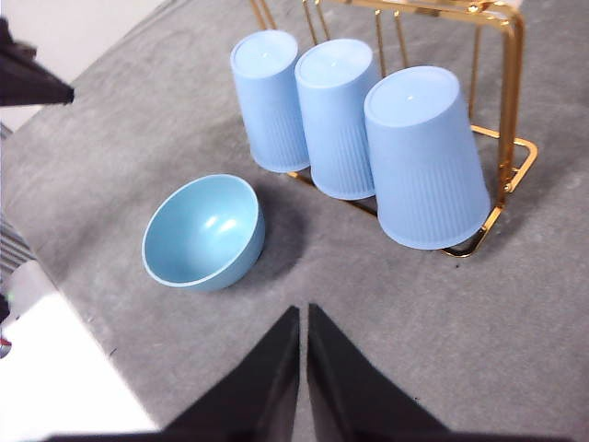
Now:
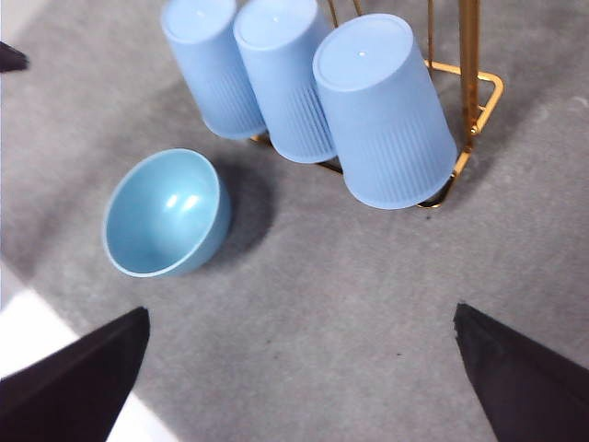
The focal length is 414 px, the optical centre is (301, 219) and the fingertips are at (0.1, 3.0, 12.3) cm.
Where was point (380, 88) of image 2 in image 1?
[424, 127]
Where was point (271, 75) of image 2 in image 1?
[323, 112]
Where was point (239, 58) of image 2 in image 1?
[296, 95]
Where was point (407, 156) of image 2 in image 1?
[443, 196]
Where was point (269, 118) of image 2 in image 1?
[313, 153]
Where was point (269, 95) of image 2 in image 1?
[318, 131]
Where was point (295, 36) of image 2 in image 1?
[350, 79]
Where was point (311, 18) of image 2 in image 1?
[366, 66]
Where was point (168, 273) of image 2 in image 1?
[198, 285]
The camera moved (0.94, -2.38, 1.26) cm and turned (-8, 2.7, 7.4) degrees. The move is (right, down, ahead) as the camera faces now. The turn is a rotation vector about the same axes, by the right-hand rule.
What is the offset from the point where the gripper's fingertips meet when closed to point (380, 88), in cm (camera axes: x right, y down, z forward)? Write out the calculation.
Same point in image 1: (424, 127)
Lens distortion: small
Without the rotation = (424, 127) rotated by (8, -2.7, -7.4) degrees = (391, 51)
Parallax in y = 51 - 88 = -37 px
Pixels from centre = 51 - 219 = -168 px
Depth = (focal length * move down - pixels from centre * move ahead) / parallax = (414 * (-2.38) - (-168) * 1.26) / (-37) = (-985.32 - (-211.68)) / (-37) = -773.64 / (-37) = 20.9 cm
Right of the camera = (x - centre x) * depth / focal length = (380 - 301) * 20.9 / 414 = 4.0 cm
Down from the camera = (y - centre y) * depth / focal length = (88 - 219) * 20.9 / 414 = -6.6 cm
From the fingertips = (right, down, depth) - fingertips = (4.0, -6.6, 20.9) - (0.1, 3.0, 12.3) = (3.9, -9.6, 8.6) cm
Between the fingers? no
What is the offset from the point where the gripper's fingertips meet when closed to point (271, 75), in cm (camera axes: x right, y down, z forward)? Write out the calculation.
Same point in image 1: (323, 112)
Lens distortion: small
Without the rotation = (323, 112) rotated by (8, -2.7, -7.4) degrees = (286, 47)
Parallax in y = 47 - 75 = -28 px
Pixels from centre = 47 - 219 = -172 px
Depth = (focal length * move down - pixels from centre * move ahead) / parallax = (414 * (-2.38) - (-172) * 1.26) / (-28) = (-985.32 - (-216.72)) / (-28) = -768.6 / (-28) = 27.4 cm
Right of the camera = (x - centre x) * depth / focal length = (271 - 301) * 27.4 / 414 = -2.0 cm
Down from the camera = (y - centre y) * depth / focal length = (75 - 219) * 27.4 / 414 = -9.5 cm
From the fingertips = (right, down, depth) - fingertips = (-2.0, -9.5, 27.4) - (0.1, 3.0, 12.3) = (-2.1, -12.5, 15.1) cm
Between the fingers? no
